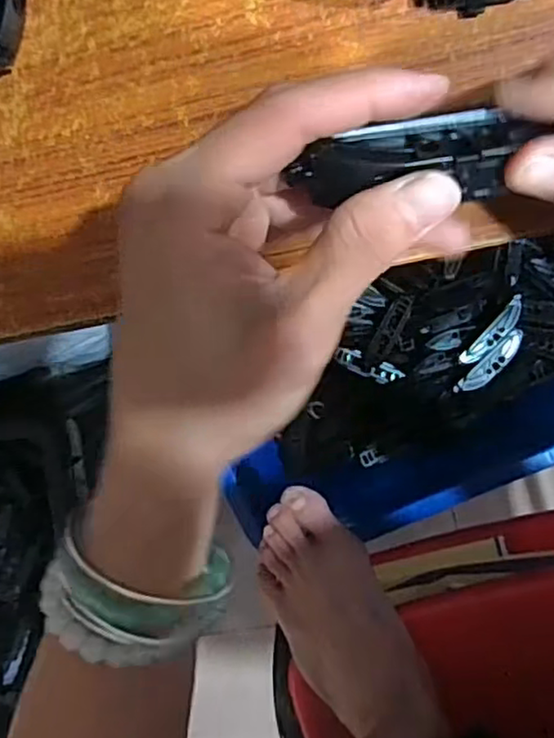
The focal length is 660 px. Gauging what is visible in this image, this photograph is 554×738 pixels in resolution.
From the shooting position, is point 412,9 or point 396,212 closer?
point 396,212

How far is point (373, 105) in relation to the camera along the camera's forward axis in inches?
5.93

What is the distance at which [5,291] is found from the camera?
251 millimetres

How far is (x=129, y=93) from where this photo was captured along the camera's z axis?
8.84 inches

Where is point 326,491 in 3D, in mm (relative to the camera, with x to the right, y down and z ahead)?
(50, 117, 668)

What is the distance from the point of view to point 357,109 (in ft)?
0.495

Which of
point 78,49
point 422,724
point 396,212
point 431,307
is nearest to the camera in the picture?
point 396,212

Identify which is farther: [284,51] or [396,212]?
[284,51]

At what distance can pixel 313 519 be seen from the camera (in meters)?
0.467

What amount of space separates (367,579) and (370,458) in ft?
0.694

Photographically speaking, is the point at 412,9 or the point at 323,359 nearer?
the point at 323,359

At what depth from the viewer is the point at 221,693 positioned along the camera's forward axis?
2.853ft

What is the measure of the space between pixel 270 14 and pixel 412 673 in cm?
38.5

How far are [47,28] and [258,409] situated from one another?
0.544 ft

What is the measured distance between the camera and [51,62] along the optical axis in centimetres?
22.7

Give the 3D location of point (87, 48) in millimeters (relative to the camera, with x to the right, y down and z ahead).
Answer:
(-67, -115, 224)

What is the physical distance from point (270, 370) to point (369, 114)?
6.6 centimetres

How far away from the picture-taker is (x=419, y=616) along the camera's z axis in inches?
18.42

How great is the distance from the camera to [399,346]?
2.071 feet

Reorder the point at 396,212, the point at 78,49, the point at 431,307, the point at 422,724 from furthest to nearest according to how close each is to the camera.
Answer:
the point at 431,307 → the point at 422,724 → the point at 78,49 → the point at 396,212

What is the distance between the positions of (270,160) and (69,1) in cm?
12.8

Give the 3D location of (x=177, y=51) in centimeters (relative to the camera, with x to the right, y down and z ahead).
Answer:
(-3.5, -11.2, 21.9)

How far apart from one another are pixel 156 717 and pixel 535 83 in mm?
268
